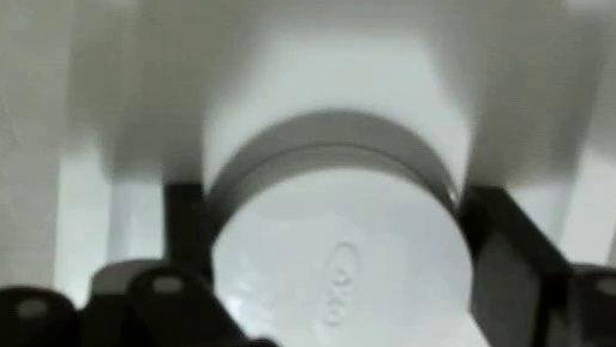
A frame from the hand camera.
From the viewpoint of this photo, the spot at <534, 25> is seventeen centimetres away.
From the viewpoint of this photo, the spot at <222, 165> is seventeen centimetres away.
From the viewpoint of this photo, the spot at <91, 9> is fifteen centimetres away.
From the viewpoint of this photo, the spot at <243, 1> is sixteen centimetres away.
